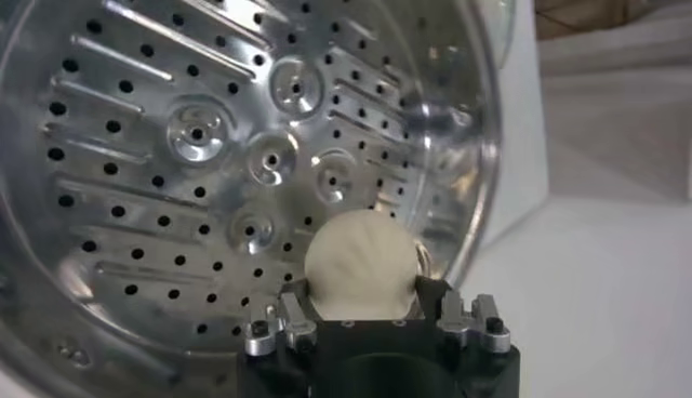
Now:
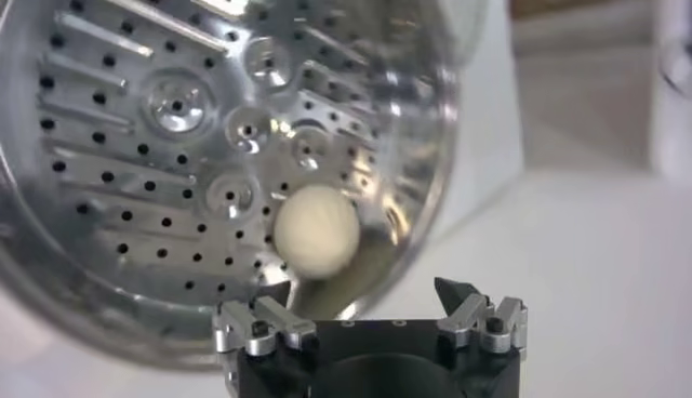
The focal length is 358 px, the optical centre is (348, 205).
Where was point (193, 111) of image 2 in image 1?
[213, 140]
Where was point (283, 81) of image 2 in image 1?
[311, 108]
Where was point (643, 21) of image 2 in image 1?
[674, 42]
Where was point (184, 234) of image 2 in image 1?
[198, 273]
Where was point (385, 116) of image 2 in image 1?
[417, 144]
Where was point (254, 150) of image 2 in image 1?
[277, 182]
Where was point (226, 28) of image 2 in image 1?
[252, 52]
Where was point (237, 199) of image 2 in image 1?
[257, 235]
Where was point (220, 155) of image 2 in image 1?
[240, 187]
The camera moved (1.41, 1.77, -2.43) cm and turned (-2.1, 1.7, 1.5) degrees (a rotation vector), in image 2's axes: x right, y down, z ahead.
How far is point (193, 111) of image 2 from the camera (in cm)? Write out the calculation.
Match in image 1: (213, 140)
Lens distortion: small
Without the rotation = (213, 140) rotated by (2.1, -1.7, -1.5) degrees = (198, 129)
Parallax in y = 129 - 111 = 18 px
Pixels from centre = 129 - 205 = -76 px
Depth = (focal length × move down - pixels from centre × move ahead) / parallax = (358 × 1.77 - (-76) × (-2.43)) / 18 = (633.66 - 184.68) / 18 = 448.98 / 18 = 24.9 cm
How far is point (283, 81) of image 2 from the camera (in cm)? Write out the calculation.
Match in image 1: (311, 108)
Lens distortion: small
Without the rotation = (311, 108) rotated by (2.1, -1.7, -1.5) degrees = (297, 95)
Parallax in x = 297 - 283 = 14 px
Pixels from centre = 297 - 348 = -51 px
Depth = (focal length × move right - pixels from centre × move ahead) / parallax = (358 × 1.41 - (-51) × (-2.43)) / 14 = (504.78 - 123.93) / 14 = 380.85 / 14 = 27.2 cm
